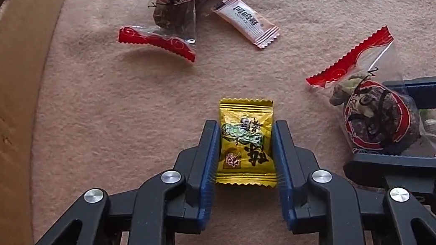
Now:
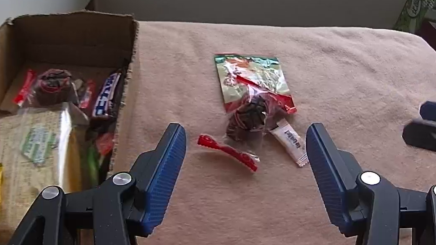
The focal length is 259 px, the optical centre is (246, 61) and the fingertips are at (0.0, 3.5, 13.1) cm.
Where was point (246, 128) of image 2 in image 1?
[169, 2]
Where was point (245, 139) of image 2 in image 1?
[180, 23]
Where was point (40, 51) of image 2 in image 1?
out of view
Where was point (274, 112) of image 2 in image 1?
out of view
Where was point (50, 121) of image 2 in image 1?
out of view
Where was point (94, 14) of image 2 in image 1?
out of view
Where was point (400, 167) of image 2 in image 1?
[407, 41]
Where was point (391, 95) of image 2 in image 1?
out of view
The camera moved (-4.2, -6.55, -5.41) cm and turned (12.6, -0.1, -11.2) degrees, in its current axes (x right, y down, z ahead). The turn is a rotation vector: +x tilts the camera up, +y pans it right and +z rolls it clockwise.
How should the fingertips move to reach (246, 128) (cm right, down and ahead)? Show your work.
Match in image 1: (169, 2)
Lens distortion: small
With the camera's turn undone = (169, 2) rotated by (-12.6, 0.1, 11.2) degrees = (179, 46)
Parallax in y = 46 - 128 = -82 px
Pixels from centre = 46 - 61 = -15 px
Depth = (focal length · move down - pixels from centre · move ahead) / parallax = (259 · (-6.55) - (-15) · (-5.41)) / (-82) = (-1696.45 - 81.15) / (-82) = -1777.6 / (-82) = 21.7 cm
Right of the camera = (x - centre x) · depth / focal length = (246 - 246) · 21.7 / 259 = 0.0 cm
Down from the camera = (y - centre y) · depth / focal length = (128 - 61) · 21.7 / 259 = 5.6 cm
Offset = (right, down, depth) - fingertips = (0.0, 5.6, 21.7) - (0.0, 3.5, 13.1) = (0.0, 2.1, 8.6) cm
Between the fingers? no
